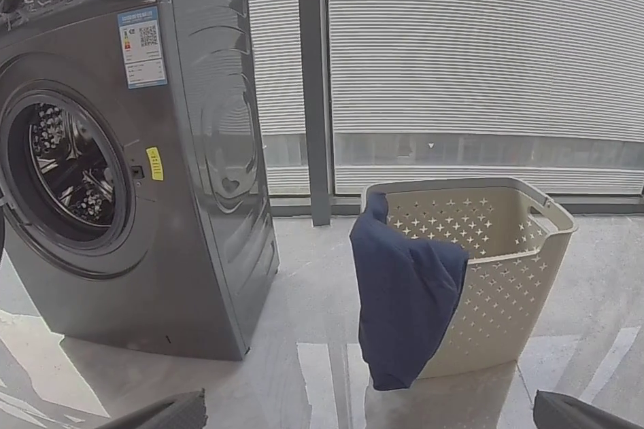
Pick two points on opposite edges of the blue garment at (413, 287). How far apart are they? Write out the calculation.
Real size ≈ 15.6 cm
Endpoints: (358, 292), (464, 283)
Apparent size = √((464 - 358)² + (292 - 283)²) = 106 px
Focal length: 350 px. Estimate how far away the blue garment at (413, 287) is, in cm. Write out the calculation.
Distance = focal length × real size / apparent size = 350 × 15.6 / 106 = 51.5 cm
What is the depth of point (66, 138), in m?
0.779
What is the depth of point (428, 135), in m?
1.303
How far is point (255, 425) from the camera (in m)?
0.609
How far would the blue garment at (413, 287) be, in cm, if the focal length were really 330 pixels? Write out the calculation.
Distance = focal length × real size / apparent size = 330 × 15.6 / 106 = 48.6 cm
